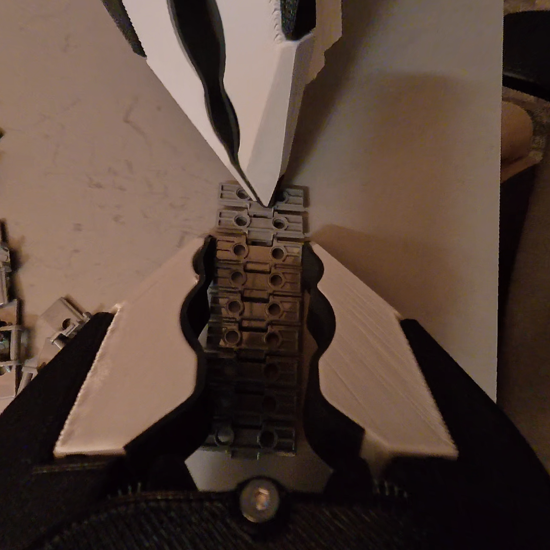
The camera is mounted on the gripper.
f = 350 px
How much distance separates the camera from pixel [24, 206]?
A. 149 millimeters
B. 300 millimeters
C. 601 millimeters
A
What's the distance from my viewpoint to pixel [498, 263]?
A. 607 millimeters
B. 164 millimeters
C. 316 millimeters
B
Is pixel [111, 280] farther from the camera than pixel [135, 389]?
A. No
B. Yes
B
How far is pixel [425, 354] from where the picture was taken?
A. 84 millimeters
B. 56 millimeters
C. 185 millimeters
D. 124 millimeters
A
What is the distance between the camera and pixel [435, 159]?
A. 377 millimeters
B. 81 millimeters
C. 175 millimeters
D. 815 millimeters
C
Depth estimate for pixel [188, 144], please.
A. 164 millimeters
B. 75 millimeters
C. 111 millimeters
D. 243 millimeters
A
